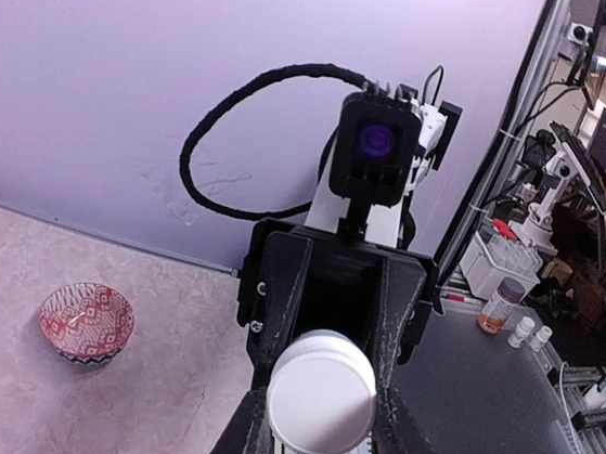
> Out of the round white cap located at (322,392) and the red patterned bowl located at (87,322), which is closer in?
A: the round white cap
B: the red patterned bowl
A: the round white cap
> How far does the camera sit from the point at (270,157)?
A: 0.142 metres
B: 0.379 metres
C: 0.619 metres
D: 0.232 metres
C: 0.619 metres
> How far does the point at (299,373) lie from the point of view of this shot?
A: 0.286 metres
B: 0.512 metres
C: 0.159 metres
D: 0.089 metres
D: 0.089 metres
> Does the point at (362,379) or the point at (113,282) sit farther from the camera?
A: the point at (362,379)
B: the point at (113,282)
B: the point at (113,282)
